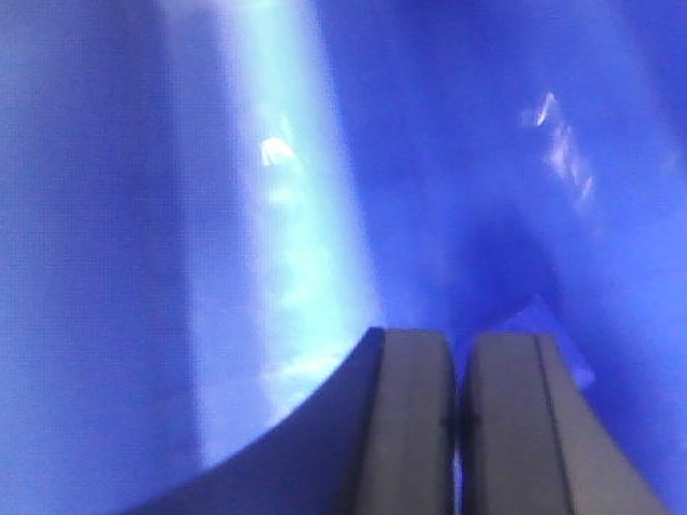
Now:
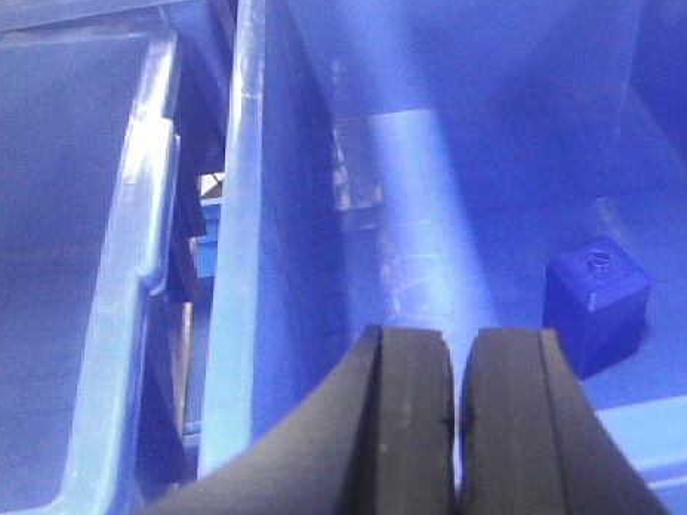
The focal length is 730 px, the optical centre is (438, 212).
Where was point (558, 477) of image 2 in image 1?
on the gripper
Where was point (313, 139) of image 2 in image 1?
[129, 58]
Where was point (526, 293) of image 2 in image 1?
[430, 315]
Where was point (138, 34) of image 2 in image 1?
out of view
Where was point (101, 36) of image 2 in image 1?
out of view
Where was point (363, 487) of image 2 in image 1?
on the gripper
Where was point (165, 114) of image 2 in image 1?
out of view
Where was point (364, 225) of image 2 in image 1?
[211, 199]
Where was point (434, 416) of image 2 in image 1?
on the gripper
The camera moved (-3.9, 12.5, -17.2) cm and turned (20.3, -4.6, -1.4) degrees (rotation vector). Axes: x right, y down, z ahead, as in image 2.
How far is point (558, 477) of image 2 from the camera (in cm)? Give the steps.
Match in image 1: it moves with the camera, so can't triangulate
Depth by eye ≈ 8.2 cm
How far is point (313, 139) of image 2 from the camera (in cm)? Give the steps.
Match in image 1: (129, 58)
Lens distortion: small
With the camera's turn undone = (129, 58) rotated by (-20.3, 4.6, 1.4) degrees = (200, 314)
Shift in y = 314 − 139 = 175 px
Pixels from centre = 314 − 212 = 102 px
Depth = (focal length × move down − pixels from centre × move ahead) / shift = (730 × 12.5 − 102 × (-17.2)) / 175 = (9125 − (-1754.4)) / 175 = 10879.4 / 175 = 62.2 cm
